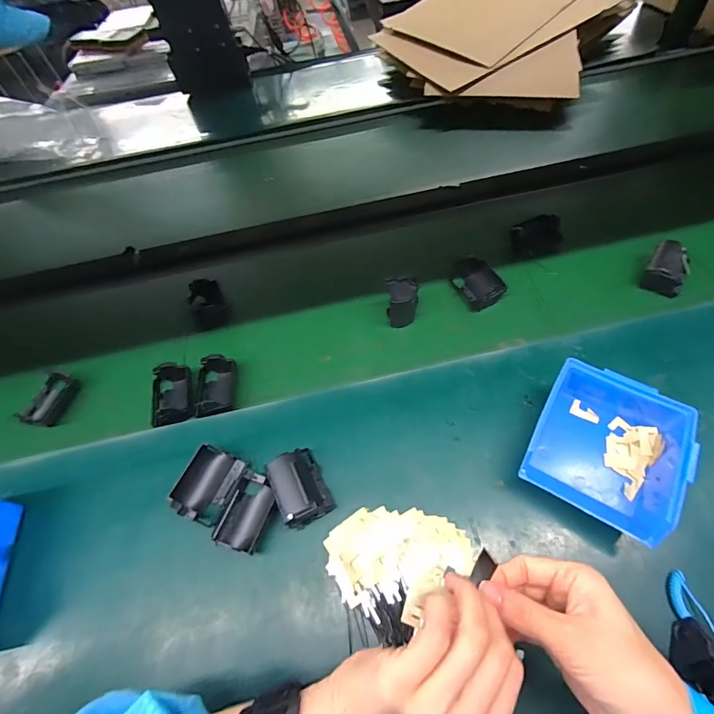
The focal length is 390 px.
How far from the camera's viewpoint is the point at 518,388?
457mm

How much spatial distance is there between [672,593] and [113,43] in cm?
167.6

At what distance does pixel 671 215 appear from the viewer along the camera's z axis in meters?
0.971

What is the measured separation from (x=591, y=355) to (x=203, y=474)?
0.467 m

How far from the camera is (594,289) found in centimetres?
53.3

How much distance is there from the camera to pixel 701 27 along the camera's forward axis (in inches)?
32.81

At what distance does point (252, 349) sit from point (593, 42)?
1101mm

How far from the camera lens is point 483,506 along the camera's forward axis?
402 mm

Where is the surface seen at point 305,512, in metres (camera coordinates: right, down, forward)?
(-0.047, 0.146, 0.390)

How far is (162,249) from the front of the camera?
2.278ft

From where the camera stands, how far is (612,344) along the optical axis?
0.462m

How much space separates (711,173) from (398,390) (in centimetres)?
104.0

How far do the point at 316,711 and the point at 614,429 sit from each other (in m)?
0.371

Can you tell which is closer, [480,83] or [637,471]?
[637,471]

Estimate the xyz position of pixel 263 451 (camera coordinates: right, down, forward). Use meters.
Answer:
(-0.103, 0.105, 0.461)

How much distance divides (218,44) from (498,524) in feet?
3.761

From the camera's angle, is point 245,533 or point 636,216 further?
point 636,216

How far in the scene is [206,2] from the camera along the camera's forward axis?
0.849m

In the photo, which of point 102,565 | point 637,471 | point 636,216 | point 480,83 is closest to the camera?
point 637,471

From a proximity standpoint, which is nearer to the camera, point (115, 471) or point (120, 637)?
point (120, 637)

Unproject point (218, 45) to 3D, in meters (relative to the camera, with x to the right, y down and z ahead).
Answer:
(-0.325, -0.743, 0.914)

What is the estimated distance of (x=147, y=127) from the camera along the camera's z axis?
1.043 metres

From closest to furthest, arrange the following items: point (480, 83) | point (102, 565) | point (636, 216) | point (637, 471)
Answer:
point (637, 471) < point (102, 565) < point (480, 83) < point (636, 216)
